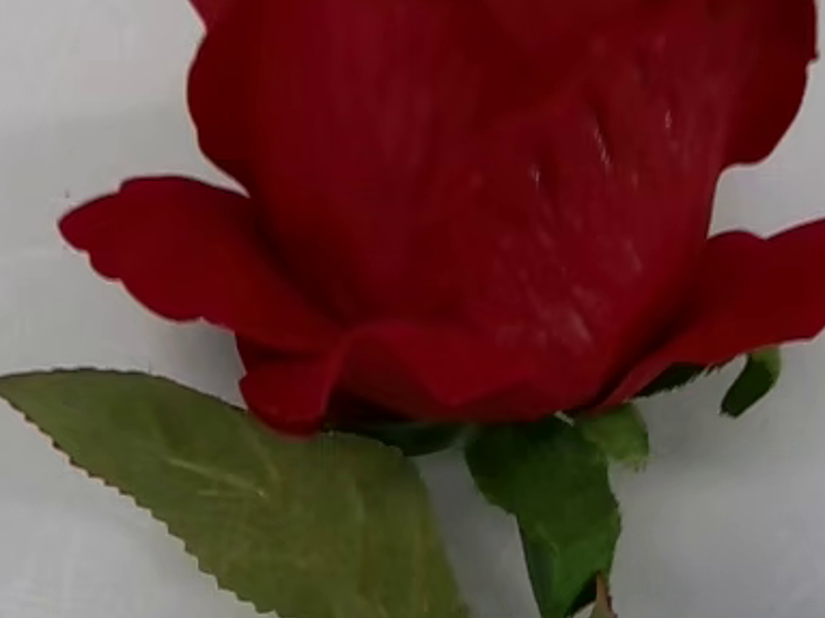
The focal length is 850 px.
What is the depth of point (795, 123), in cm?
14.7
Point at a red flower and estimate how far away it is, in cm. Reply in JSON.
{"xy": [522, 156], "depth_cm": 8.2}
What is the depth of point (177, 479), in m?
0.113
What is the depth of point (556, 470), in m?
0.097
